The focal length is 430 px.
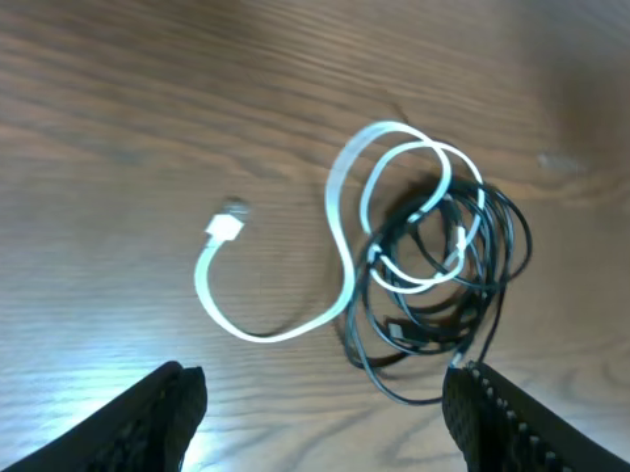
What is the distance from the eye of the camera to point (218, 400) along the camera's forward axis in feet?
0.96

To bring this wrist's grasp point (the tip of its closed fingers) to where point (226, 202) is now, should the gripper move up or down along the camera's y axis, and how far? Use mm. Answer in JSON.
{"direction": "up", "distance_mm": 56}

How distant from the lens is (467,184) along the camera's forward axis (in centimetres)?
36.6

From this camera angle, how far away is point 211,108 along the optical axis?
282 millimetres

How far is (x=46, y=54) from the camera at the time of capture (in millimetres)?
241

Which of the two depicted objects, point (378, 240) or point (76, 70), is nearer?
point (76, 70)

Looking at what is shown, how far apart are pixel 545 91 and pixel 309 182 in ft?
0.94

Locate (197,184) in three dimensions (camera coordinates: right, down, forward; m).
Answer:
(-0.076, -0.034, 0.280)

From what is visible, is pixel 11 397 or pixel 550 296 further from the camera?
pixel 550 296

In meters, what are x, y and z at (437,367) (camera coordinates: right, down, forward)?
(0.110, 0.118, 0.378)

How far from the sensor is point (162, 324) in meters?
0.28

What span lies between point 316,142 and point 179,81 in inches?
4.02

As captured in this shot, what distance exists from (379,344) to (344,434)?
0.08 m

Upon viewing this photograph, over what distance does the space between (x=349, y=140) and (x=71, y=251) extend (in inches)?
7.98

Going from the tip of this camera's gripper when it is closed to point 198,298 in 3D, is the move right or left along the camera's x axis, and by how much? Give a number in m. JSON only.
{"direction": "left", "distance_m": 0.078}

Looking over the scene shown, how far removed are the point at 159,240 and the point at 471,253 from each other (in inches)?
10.51

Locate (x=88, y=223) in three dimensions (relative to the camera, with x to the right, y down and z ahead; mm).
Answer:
(-133, -7, 254)

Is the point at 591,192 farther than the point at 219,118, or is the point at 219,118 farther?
the point at 591,192

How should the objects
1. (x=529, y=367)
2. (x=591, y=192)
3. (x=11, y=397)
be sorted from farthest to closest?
(x=591, y=192), (x=529, y=367), (x=11, y=397)

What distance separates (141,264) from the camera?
0.27 meters

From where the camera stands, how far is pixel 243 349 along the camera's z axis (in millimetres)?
299

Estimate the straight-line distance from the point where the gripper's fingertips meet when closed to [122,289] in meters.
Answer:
0.21

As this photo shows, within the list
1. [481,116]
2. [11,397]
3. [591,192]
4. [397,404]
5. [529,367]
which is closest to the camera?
[11,397]

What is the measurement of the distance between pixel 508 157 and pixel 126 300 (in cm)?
35.4

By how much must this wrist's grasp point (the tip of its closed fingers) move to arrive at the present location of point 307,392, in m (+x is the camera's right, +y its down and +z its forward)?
(-0.007, 0.085, 0.228)

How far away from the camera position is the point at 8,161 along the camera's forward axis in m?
0.24

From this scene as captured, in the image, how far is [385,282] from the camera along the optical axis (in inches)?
13.35
